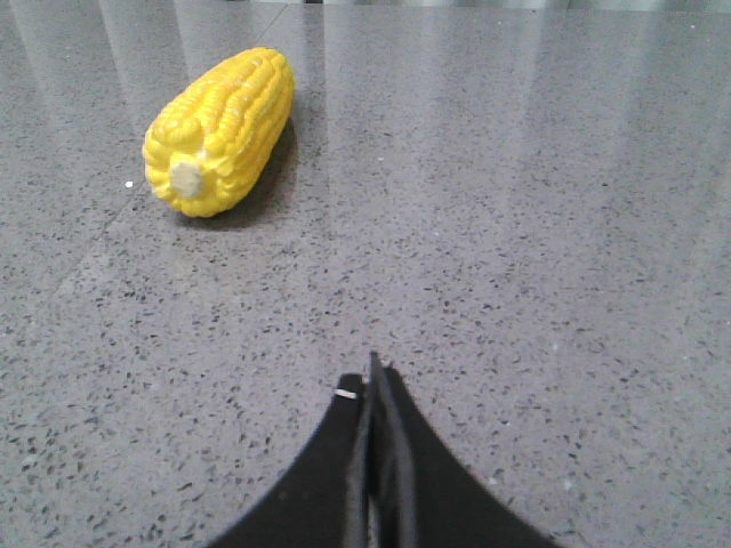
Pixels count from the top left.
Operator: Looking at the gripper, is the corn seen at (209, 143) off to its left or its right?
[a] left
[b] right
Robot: a
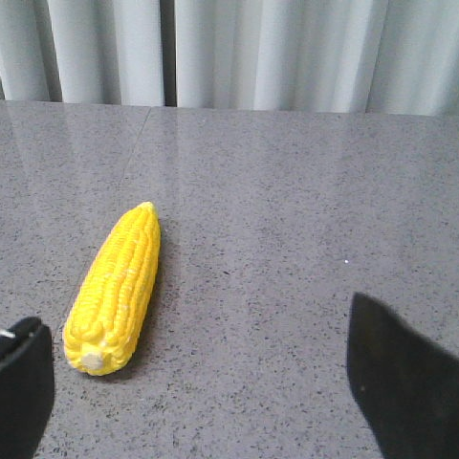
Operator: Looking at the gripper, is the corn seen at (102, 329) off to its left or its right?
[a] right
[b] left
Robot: b
